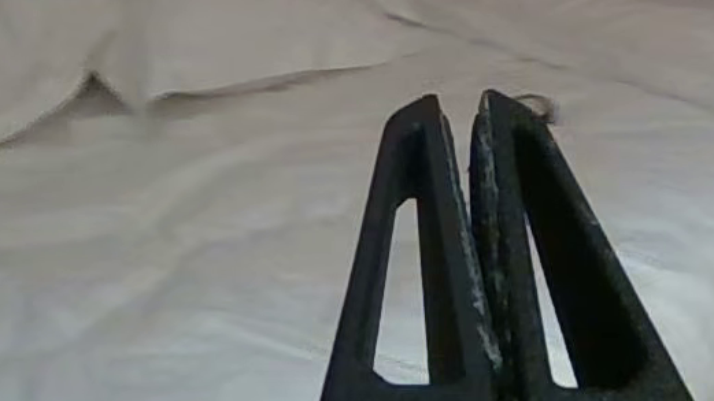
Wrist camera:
(1) The surface at (x=11, y=288) or the surface at (x=99, y=3): which one is nearer the camera?
Solution: The surface at (x=11, y=288)
(2) What distance is the surface at (x=629, y=196) from the camera at? (in cm)
Solution: Around 88.9 centimeters
(3) Give the depth of the surface at (x=436, y=48) relative to the camera. (in cm)
Solution: Around 126.4 centimeters
(4) In this picture, how far from the camera is the surface at (x=696, y=326)? (in cm)
Solution: Around 78.9 centimeters
(5) From this vantage point, how far off is the surface at (x=55, y=301)? (in cm)
Solution: Around 77.4 centimeters
(6) The surface at (x=629, y=196) to the surface at (x=55, y=301), how far? (in cm)
Solution: Around 55.6 centimeters
